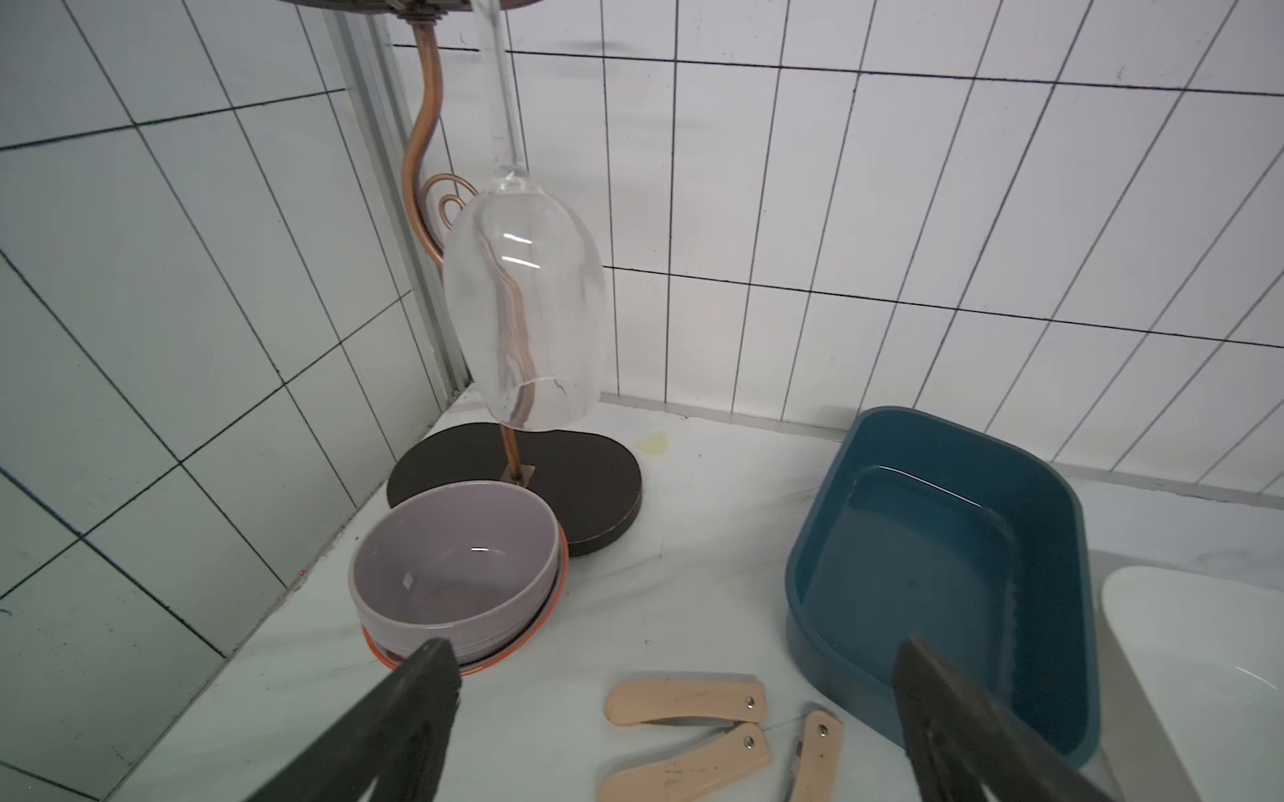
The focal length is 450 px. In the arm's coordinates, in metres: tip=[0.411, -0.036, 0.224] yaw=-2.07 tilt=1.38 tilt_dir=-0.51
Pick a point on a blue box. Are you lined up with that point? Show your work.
Blue box: pixel (938, 557)
Going straight down, the gripper lands: below the picture
Gap right in the picture: about 0.227 m
Gap up in the picture: about 0.168 m
Picture right, in the arm's axes = (cos(yaw), sin(yaw)) = (cos(-2.07), sin(-2.07)) = (-0.479, -0.878)
Picture up, in the arm's axes = (-sin(yaw), cos(yaw)) = (0.878, -0.479)
Move = gap right * picture right + gap up * picture up = 0.227 * (-0.479, -0.878) + 0.168 * (0.878, -0.479) = (0.039, -0.280) m
Target = tip + move = (0.411, -0.036) + (0.039, -0.280) = (0.450, -0.316) m
Distance to move = sqrt(0.039^2 + (-0.280)^2) = 0.283 m
Lined up (within 0.02 m)? 0.283 >= 0.02, so no
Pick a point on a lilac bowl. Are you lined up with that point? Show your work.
Lilac bowl: pixel (452, 563)
Going straight down, the gripper lands: below the picture
Gap right in the picture: about -0.133 m
Gap up in the picture: about 0.134 m
Picture right, in the arm's axes = (cos(yaw), sin(yaw)) = (cos(-2.07), sin(-2.07)) = (-0.479, -0.878)
Picture up, in the arm's axes = (-sin(yaw), cos(yaw)) = (0.878, -0.479)
Move = gap right * picture right + gap up * picture up = -0.133 * (-0.479, -0.878) + 0.134 * (0.878, -0.479) = (0.181, 0.053) m
Target = tip + move = (0.411, -0.036) + (0.181, 0.053) = (0.592, 0.017) m
Distance to move = sqrt(0.181^2 + 0.053^2) = 0.189 m
Lined up (within 0.02 m)? 0.189 >= 0.02, so no
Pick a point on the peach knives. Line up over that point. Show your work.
Peach knives: pixel (685, 700)
Going straight down, the gripper lands: below the picture
Gap right in the picture: about 0.024 m
Gap up in the picture: about 0.069 m
Picture right, in the arm's axes = (cos(yaw), sin(yaw)) = (cos(-2.07), sin(-2.07)) = (-0.479, -0.878)
Picture up, in the arm's axes = (-sin(yaw), cos(yaw)) = (0.878, -0.479)
Move = gap right * picture right + gap up * picture up = 0.024 * (-0.479, -0.878) + 0.069 * (0.878, -0.479) = (0.049, -0.054) m
Target = tip + move = (0.411, -0.036) + (0.049, -0.054) = (0.460, -0.090) m
Distance to move = sqrt(0.049^2 + (-0.054)^2) = 0.073 m
Lined up before moving (within 0.02 m)? 0.073 >= 0.02, so no
